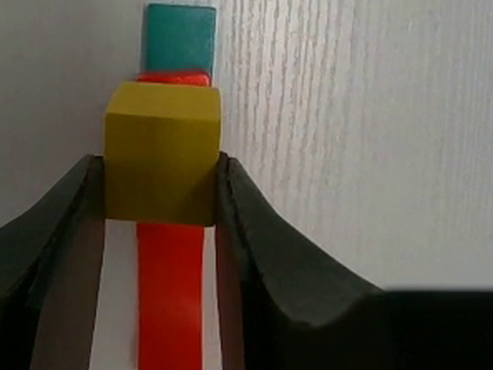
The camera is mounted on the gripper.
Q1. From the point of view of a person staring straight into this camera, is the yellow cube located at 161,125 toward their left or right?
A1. Right.

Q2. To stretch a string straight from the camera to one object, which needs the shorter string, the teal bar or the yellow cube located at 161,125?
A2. The yellow cube.

